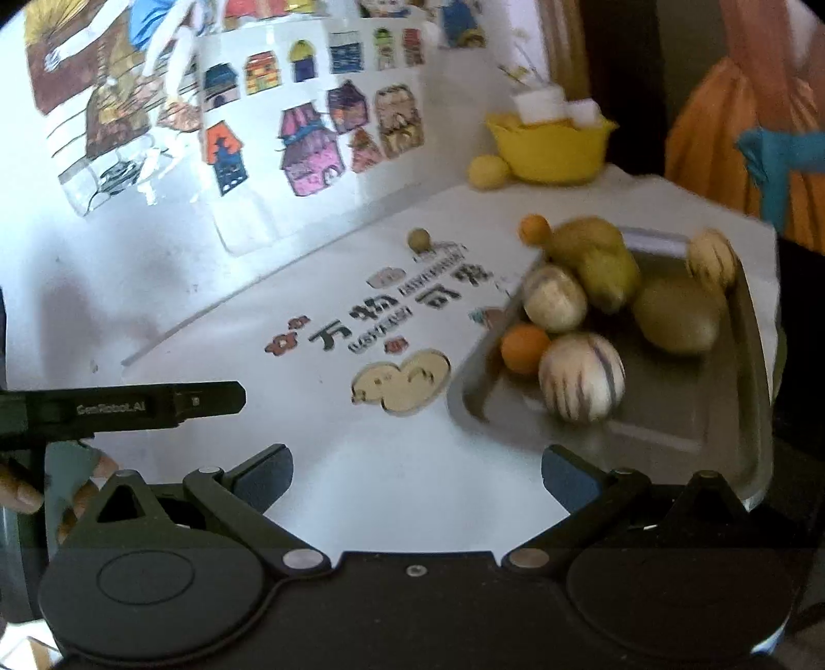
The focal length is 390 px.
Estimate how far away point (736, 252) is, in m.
0.329
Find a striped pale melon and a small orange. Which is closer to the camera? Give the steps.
Striped pale melon: at (581, 377), depth: about 19.3 cm
Small orange: at (525, 348), depth: about 24.2 cm
Compare the depths: 19.3 < 24.2
Answer: striped pale melon
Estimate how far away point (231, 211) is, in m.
0.374
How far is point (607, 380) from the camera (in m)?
0.191
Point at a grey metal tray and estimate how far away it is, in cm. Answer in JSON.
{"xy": [722, 433], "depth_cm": 17.6}
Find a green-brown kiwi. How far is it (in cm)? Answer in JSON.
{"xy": [676, 316], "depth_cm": 21.6}
